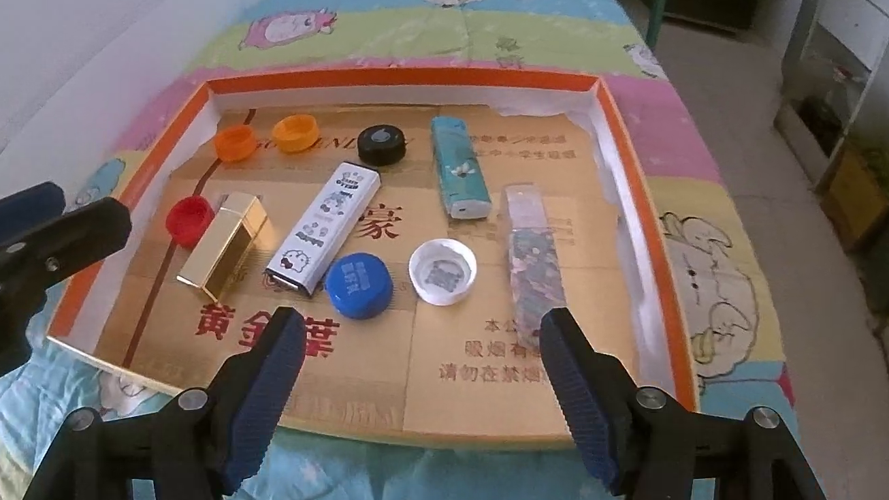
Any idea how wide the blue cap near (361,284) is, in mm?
30

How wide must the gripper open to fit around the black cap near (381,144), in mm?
30

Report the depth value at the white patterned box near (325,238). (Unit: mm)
202

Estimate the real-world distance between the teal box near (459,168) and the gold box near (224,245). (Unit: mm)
131

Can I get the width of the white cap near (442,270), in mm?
31

